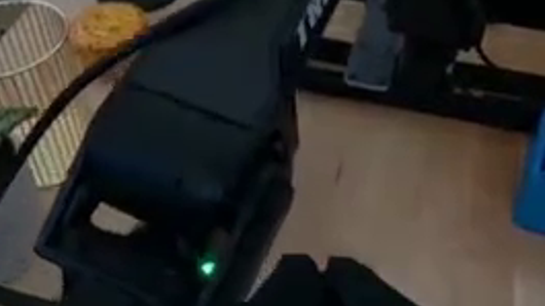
how far away is the spot at pixel (307, 192) from the camera in this shot -> It's about 64.3 centimetres away.
Can you tell me whether the spot at pixel (258, 40) or the spot at pixel (128, 15) is closer to the camera? -> The spot at pixel (258, 40) is closer.
How far would I have to move to get from the spot at pixel (307, 192) to the spot at pixel (258, 40) in a straight line? -> It comes to 38.6 centimetres.
the depth at the spot at pixel (114, 122)? -> That's 25.3 centimetres.
